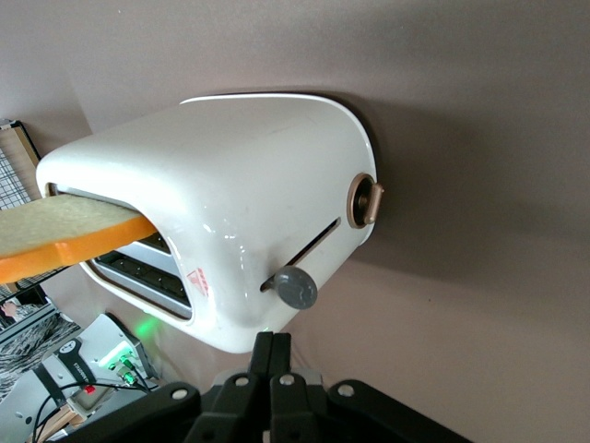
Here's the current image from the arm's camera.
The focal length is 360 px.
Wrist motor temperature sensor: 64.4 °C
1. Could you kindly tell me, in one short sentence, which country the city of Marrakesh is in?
Marrakesh is in Morocco.
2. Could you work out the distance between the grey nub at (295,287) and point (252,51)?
218 mm
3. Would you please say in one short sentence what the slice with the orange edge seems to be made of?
It seems to be made of a soft, foam-like material.
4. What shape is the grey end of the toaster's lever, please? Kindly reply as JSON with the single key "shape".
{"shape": "round"}
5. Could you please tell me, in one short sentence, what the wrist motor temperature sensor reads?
The wrist motor temperature sensor reads 64.4 °C.
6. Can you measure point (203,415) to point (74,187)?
205 mm
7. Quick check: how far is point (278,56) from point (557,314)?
286 mm
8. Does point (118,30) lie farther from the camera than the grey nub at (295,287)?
yes
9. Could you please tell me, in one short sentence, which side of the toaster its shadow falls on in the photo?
The shadow falls mainly to the right of the toaster.
